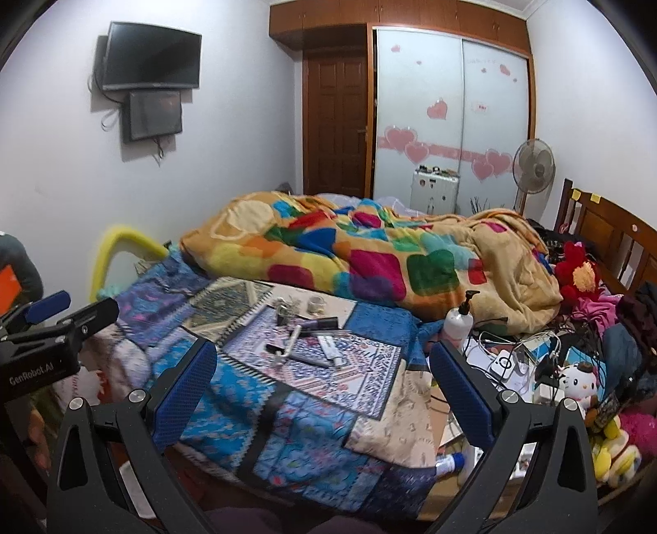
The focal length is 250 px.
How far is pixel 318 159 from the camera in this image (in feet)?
9.340

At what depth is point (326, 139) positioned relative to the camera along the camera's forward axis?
269.2cm

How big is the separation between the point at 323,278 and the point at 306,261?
7.5 cm

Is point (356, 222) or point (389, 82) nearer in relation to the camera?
point (356, 222)

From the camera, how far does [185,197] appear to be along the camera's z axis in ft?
4.895

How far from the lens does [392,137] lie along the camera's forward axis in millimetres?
1936

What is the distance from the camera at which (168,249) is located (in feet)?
4.654

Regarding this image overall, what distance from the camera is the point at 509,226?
2.494 ft

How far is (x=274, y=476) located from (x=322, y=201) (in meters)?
1.210

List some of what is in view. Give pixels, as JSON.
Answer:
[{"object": "wooden headboard", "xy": [608, 230]}]

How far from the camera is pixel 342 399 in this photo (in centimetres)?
37.9

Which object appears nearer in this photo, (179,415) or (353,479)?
(179,415)

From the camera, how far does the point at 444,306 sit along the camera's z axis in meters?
0.594

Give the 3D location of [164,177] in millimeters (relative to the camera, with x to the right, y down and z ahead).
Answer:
(-967, -585, 1277)

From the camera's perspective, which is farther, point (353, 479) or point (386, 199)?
point (386, 199)

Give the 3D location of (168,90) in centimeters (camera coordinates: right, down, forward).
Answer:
(-88.1, -104.4, 98.3)

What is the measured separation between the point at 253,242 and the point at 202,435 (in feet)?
1.973

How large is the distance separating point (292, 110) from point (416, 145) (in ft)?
5.222
